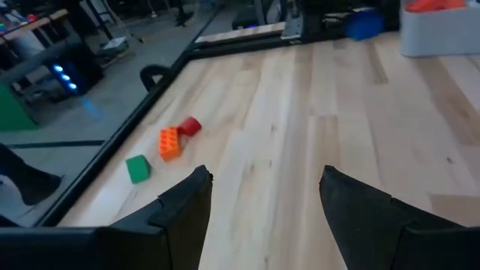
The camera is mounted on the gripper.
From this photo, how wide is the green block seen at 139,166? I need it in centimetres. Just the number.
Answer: 3.3
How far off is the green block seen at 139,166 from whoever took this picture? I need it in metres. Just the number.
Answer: 0.391
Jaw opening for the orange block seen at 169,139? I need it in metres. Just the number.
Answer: 0.036
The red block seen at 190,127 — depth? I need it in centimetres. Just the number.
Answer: 44.4
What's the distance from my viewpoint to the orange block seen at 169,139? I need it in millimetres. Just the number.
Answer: 420
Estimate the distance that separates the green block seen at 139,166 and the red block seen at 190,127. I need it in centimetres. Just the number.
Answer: 11.1
